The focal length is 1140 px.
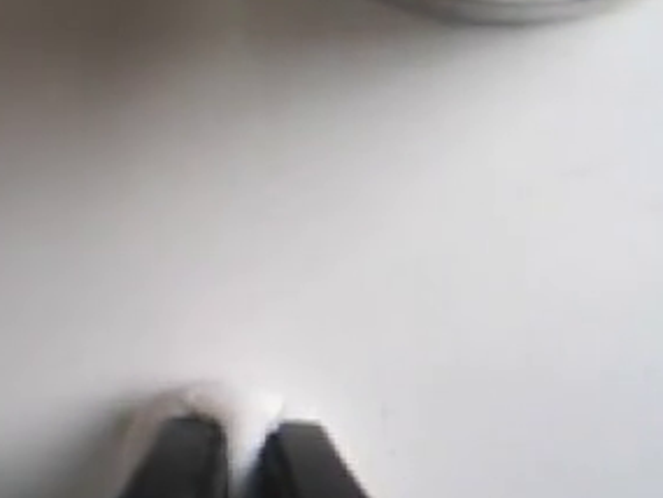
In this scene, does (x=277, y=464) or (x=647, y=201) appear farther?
(x=647, y=201)

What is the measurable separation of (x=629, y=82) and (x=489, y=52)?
0.016 metres

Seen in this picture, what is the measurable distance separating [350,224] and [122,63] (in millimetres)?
33

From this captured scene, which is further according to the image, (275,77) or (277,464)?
(275,77)

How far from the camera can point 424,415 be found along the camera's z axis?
13.8cm

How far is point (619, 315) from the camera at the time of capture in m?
0.137

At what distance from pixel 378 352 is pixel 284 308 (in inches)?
0.48

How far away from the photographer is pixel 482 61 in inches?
5.28

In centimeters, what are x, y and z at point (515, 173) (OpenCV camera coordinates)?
(2.1, -0.9, 13.5)

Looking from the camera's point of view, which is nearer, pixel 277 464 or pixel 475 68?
pixel 277 464

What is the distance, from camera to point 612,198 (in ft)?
0.446

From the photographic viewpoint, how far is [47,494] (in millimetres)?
137

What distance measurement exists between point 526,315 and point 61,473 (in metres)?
0.059

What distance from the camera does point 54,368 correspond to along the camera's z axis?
0.136 meters

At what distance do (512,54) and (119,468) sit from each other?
0.067 metres

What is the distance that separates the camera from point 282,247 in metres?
0.135

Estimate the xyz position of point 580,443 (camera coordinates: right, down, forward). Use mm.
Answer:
(29, 23, 138)

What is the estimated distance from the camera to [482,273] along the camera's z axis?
13.6 centimetres

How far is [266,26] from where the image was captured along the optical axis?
0.437 feet

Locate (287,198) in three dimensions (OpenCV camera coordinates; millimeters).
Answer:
(-5, -6, 135)

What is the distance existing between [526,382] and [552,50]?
0.127ft
